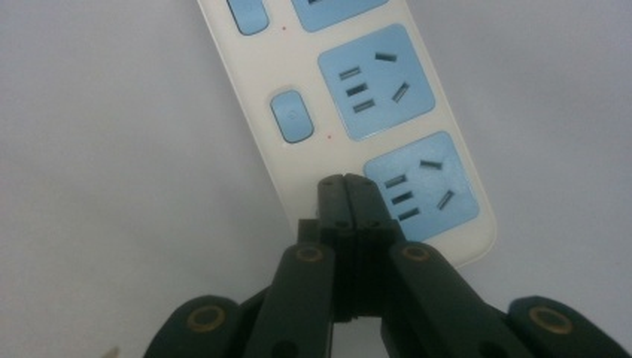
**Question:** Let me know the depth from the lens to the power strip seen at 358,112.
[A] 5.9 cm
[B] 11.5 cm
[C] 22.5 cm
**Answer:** [B]

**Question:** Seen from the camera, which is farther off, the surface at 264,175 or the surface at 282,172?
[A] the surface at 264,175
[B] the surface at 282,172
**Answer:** [A]

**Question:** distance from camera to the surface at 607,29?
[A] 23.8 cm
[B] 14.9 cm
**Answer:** [B]

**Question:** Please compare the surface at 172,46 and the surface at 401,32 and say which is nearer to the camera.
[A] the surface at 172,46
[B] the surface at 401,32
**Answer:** [B]

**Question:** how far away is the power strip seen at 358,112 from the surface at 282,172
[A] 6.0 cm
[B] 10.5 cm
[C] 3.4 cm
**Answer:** [C]

